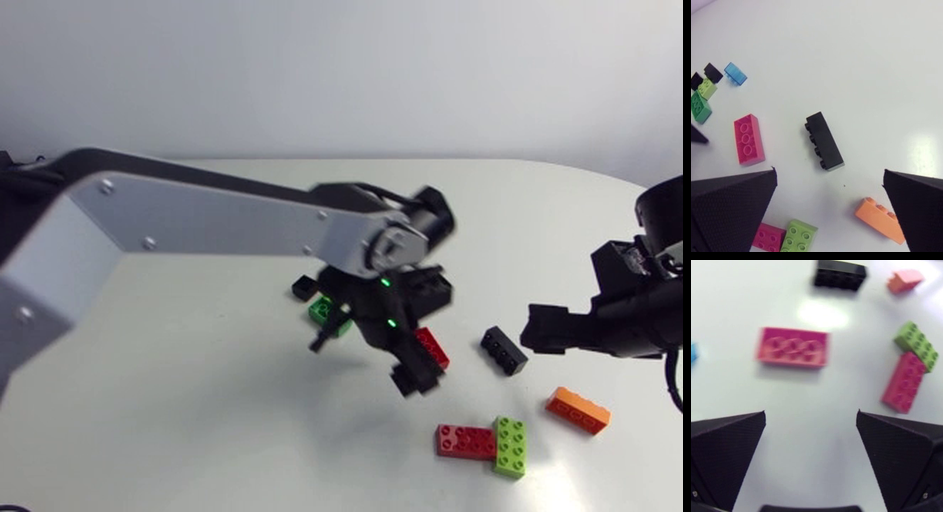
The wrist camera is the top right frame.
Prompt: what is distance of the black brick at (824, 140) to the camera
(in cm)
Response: It's 18.7 centimeters away.

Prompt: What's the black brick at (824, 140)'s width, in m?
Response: Maybe 0.021 meters.

